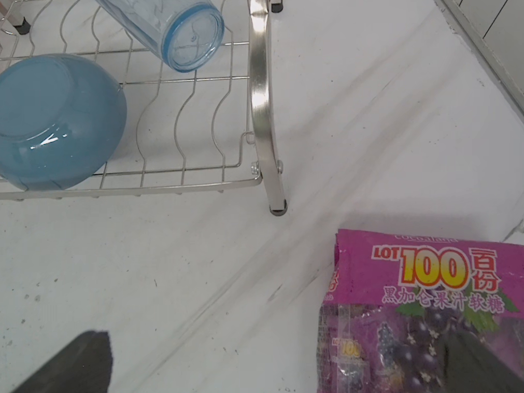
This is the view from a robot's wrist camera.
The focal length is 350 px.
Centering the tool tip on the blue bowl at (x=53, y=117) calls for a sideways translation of 16.9 cm left.
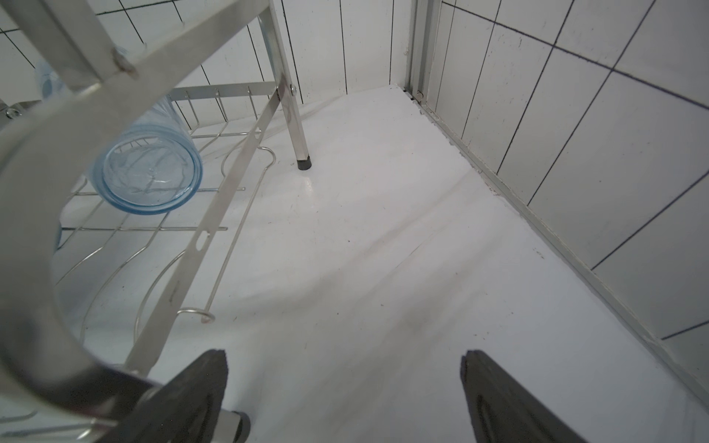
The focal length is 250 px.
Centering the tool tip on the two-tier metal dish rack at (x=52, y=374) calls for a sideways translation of 7.2 cm left.
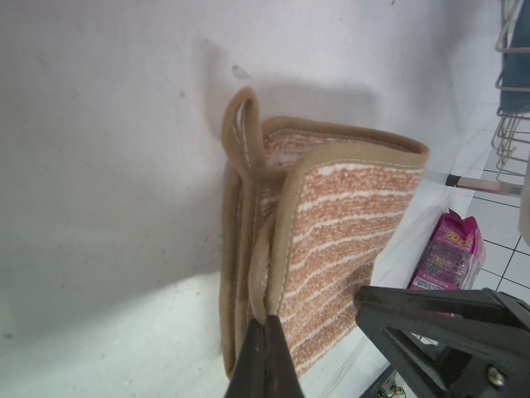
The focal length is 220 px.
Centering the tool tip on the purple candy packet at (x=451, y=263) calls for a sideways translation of 28.8 cm right.
